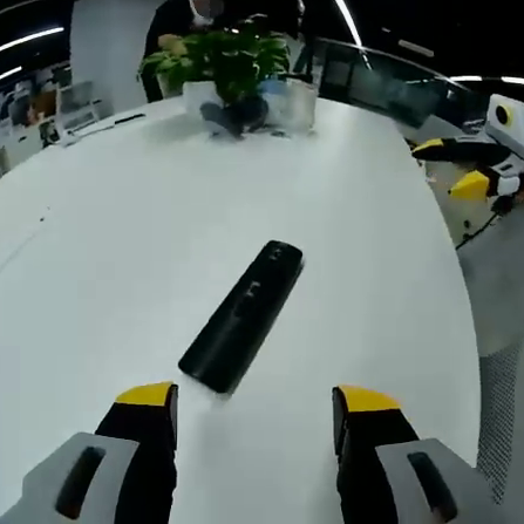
**The table located at (x=82, y=267) to the remote located at (x=243, y=314), how far?
A: 12cm
B: 19cm**
B

**Tell me how wide the remote located at (x=243, y=314) is.
A: 4cm
B: 1cm
C: 2cm**
A

**What distance separates the plant located at (x=219, y=63) from the camera?
A: 29cm
B: 44cm
C: 19cm**
B

